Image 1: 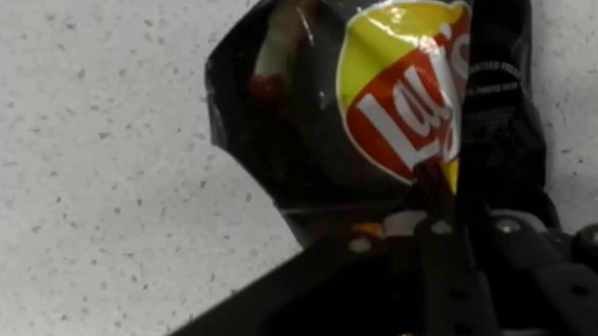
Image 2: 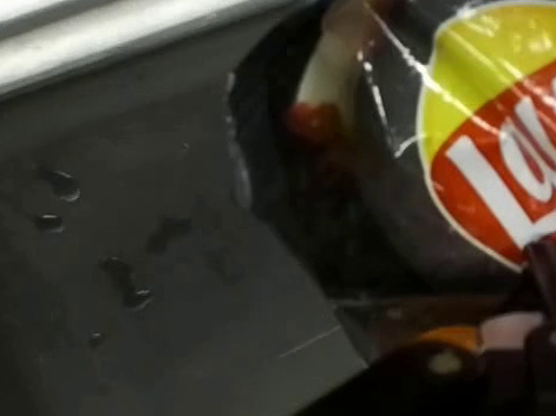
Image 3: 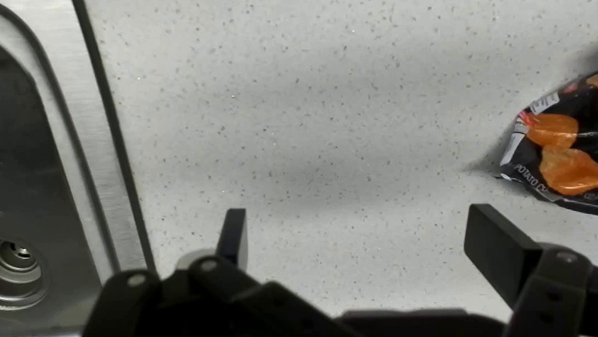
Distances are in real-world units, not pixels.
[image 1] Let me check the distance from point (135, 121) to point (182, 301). 2.7 inches.
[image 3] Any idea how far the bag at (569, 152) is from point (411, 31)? 5.8 inches.
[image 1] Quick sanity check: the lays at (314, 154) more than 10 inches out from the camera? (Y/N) N.
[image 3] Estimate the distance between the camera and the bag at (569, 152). 12.2 inches.
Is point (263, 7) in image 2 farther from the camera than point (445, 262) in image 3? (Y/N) N.
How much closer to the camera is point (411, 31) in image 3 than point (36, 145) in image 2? 5.7 inches.
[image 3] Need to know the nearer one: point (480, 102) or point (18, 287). Point (480, 102).
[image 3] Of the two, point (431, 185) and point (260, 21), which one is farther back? Point (431, 185).
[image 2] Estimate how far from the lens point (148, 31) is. 11.5 inches.
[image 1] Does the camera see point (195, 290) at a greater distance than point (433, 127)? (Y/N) Y.
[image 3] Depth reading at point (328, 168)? 12.9 inches.
